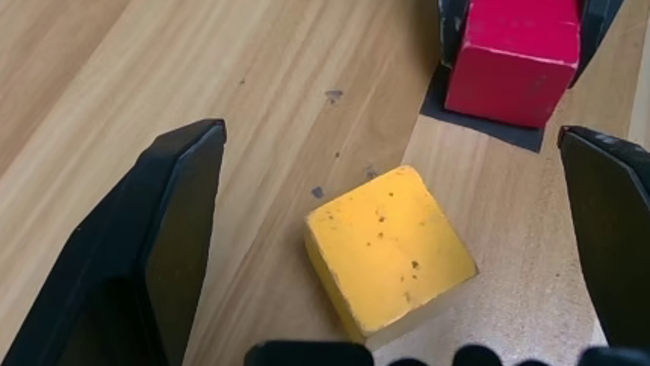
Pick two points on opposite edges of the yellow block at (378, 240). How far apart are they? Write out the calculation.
Real size ≈ 3.9 cm
Edges: (351, 191), (416, 307)
Size in the image = √((416 - 351)² + (307 - 191)²) = 133 px
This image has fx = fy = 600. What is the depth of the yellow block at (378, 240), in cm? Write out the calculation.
Distance = focal length × real size / size in the image = 600 × 3.9 / 133 = 17.6 cm
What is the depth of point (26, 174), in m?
0.227
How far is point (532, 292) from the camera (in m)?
0.205
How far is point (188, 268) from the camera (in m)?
0.097
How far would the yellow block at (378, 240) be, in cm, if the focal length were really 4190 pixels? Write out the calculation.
Distance = focal length × real size / size in the image = 4190 × 3.9 / 133 = 122.9 cm
